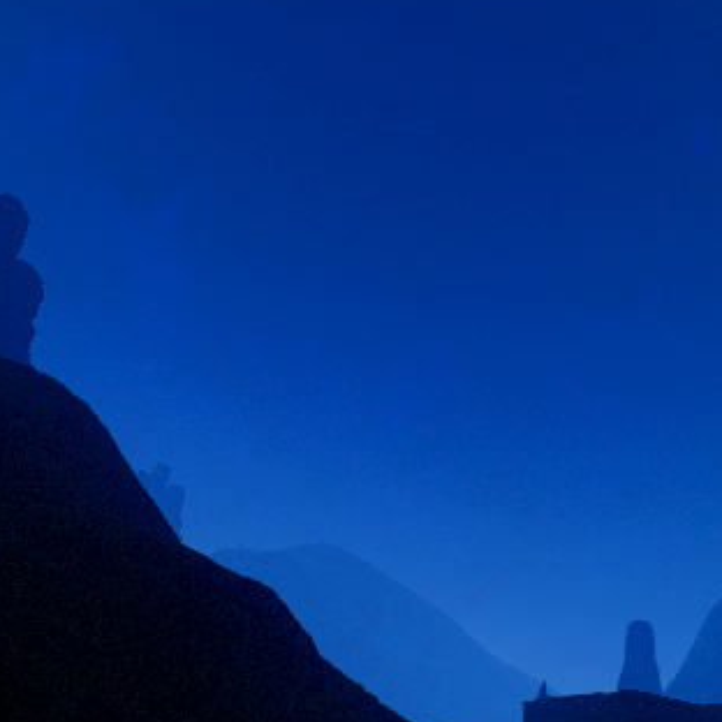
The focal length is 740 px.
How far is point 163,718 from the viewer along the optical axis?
64.4ft

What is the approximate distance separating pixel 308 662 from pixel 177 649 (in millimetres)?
12282

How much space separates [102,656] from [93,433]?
2613 cm

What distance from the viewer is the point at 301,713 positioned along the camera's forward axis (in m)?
30.9

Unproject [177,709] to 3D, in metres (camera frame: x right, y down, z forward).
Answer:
(-5.30, 10.08, 20.63)

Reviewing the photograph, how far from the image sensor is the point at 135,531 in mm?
35161

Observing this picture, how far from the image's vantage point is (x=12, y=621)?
20482mm

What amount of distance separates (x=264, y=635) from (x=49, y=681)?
582 inches

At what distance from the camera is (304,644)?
114ft

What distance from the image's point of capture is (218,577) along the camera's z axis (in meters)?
31.5

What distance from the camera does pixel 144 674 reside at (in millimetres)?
21566

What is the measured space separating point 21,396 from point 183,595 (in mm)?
21126

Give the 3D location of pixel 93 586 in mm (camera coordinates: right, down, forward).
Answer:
(-9029, 7695, 24505)

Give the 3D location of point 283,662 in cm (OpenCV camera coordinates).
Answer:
(-340, 1331, 3152)

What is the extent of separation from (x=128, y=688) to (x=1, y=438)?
772 inches

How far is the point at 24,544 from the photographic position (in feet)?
84.6

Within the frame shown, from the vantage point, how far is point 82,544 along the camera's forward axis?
2801 cm
